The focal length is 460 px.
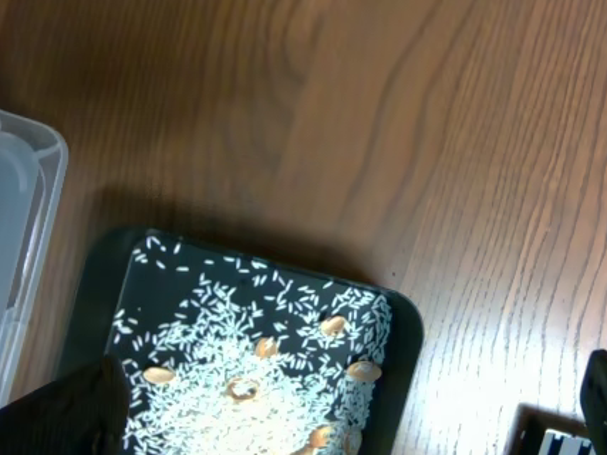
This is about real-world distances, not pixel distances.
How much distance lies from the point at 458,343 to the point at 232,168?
18.5 cm

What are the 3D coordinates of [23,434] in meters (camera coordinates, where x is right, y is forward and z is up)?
(-0.041, 0.071, -0.030)

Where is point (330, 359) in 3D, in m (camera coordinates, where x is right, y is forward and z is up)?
(0.018, 0.292, -0.083)

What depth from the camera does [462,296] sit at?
0.973 feet

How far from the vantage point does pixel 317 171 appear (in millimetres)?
293

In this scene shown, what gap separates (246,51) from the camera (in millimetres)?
289

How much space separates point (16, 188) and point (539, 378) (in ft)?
1.149

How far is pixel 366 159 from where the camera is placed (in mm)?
292

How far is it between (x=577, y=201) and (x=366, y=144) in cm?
14.9

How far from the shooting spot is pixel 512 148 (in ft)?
0.960

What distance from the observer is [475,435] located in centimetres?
30.1

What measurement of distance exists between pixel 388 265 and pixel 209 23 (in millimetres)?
188

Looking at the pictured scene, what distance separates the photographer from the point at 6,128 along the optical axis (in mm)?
283

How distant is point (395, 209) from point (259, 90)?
114 millimetres

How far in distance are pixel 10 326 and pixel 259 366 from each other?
148 mm

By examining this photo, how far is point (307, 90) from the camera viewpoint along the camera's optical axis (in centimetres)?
29.0

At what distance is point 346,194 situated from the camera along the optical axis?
0.962 feet

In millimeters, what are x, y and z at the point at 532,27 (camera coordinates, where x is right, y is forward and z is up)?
(151, 290, 132)
